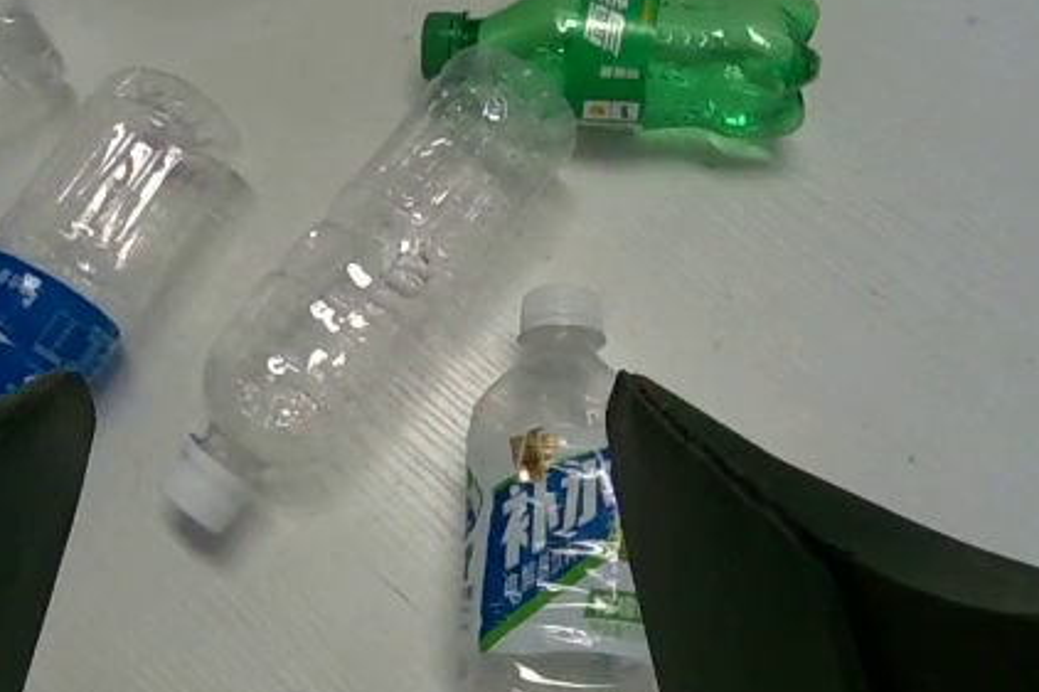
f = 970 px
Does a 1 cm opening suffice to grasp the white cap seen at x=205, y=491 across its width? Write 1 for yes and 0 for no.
0
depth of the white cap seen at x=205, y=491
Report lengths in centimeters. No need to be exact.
approximately 34 cm
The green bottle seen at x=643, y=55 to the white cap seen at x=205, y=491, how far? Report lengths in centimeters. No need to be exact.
approximately 24 cm
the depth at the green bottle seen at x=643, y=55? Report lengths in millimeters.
approximately 381 mm
